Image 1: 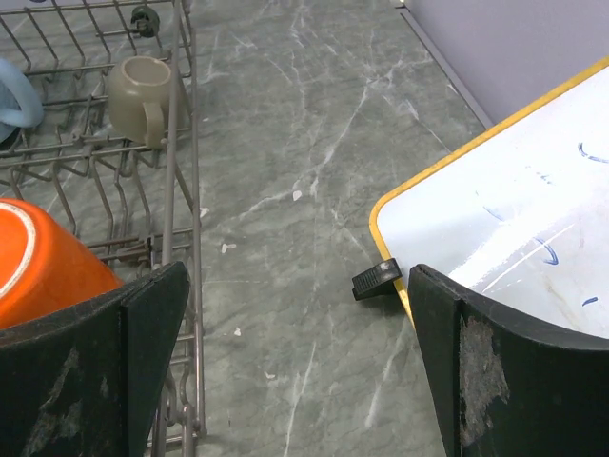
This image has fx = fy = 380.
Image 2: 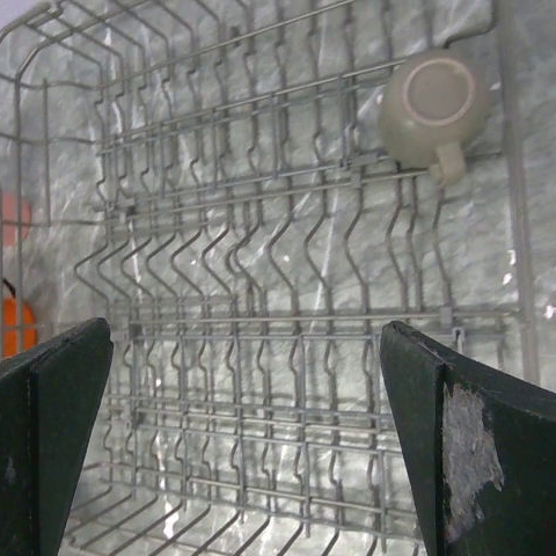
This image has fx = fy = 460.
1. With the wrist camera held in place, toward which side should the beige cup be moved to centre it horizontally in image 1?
right
